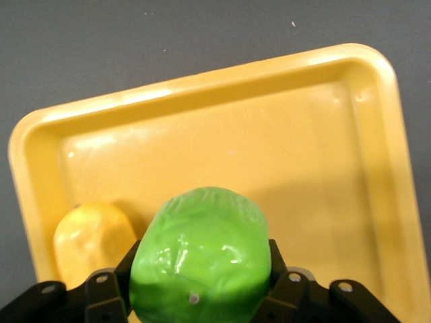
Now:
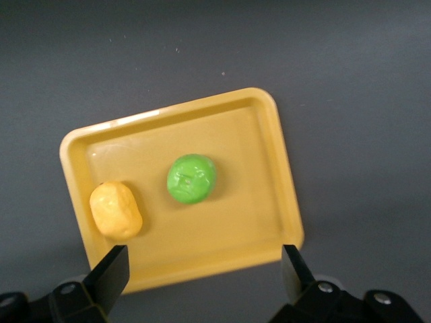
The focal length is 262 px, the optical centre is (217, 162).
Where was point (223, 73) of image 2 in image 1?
[293, 23]
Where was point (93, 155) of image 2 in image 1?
[70, 155]
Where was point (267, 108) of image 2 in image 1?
[379, 81]
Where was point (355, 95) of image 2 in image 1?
out of view
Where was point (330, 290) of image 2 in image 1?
on the gripper
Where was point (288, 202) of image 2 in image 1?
[406, 253]
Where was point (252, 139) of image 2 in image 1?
[339, 138]
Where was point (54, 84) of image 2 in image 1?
[9, 36]
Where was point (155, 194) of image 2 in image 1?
hidden
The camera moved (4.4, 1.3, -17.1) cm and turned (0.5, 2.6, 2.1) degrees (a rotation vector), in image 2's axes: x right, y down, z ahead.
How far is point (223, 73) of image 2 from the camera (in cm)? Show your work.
Same point in image 1: (293, 23)
Lens distortion: small
With the camera's turn undone = (293, 23) rotated by (-0.5, -2.6, -2.1) degrees = (275, 25)
Shift in x = 275 - 223 = 52 px
Pixels from centre = 275 - 217 = 58 px
Depth = (focal length · move right - pixels from centre · move ahead) / shift = (262 · 4.4 - 58 · (-17.1)) / 52 = (1152.8 - (-991.8)) / 52 = 2144.6 / 52 = 41.2 cm
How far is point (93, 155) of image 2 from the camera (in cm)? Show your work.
Same point in image 1: (70, 155)
Lens distortion: small
With the camera's turn undone = (70, 155) rotated by (-0.5, -2.6, -2.1) degrees = (54, 163)
Shift in x = 54 - 93 = -39 px
Pixels from centre = 54 - 217 = -163 px
Depth = (focal length · move right - pixels from centre · move ahead) / shift = (262 · 4.4 - (-163) · (-17.1)) / (-39) = (1152.8 - 2787.3) / (-39) = -1634.5 / (-39) = 41.9 cm
